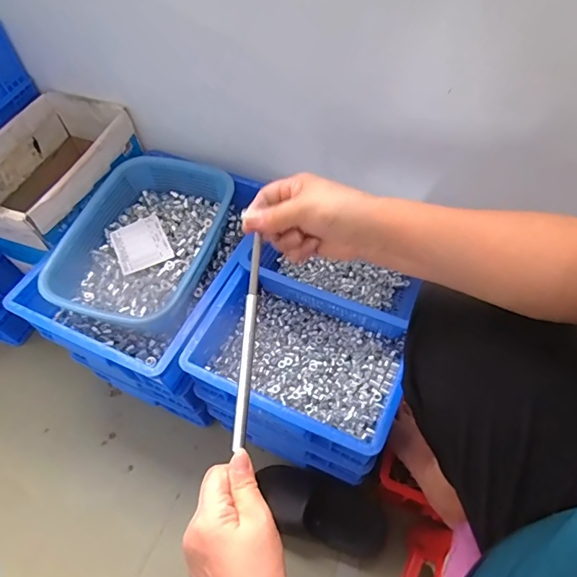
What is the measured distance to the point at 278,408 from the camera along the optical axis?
58.5 cm

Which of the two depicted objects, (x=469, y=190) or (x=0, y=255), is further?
(x=0, y=255)

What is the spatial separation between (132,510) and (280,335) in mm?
438

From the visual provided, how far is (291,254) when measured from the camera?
1.380ft

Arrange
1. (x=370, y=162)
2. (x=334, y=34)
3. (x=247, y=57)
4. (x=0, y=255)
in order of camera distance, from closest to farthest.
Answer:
1. (x=334, y=34)
2. (x=247, y=57)
3. (x=370, y=162)
4. (x=0, y=255)

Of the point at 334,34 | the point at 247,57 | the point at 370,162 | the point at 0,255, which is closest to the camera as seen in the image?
the point at 334,34

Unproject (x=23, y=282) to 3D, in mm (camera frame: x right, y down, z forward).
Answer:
(-428, -10, 694)

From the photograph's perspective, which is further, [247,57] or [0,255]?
[0,255]

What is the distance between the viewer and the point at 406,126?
0.663 m

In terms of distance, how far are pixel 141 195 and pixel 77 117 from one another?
0.216 meters

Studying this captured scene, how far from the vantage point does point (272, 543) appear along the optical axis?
0.330 m

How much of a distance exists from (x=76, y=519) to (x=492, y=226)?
2.778ft

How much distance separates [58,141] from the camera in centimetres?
91.8

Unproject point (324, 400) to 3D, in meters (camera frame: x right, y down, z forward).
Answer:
(0.055, 0.173, 0.663)

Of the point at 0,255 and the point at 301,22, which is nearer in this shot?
the point at 301,22

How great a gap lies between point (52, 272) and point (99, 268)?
0.076 m

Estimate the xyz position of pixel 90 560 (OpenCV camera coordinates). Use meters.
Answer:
(-0.341, 0.469, 0.741)

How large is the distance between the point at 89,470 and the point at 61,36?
79.5cm

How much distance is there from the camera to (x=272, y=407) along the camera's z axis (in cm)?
58.5

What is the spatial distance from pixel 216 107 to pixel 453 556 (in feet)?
2.546

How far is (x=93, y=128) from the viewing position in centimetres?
90.2

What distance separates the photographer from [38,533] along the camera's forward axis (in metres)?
0.774

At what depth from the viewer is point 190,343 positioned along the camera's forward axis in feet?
2.070
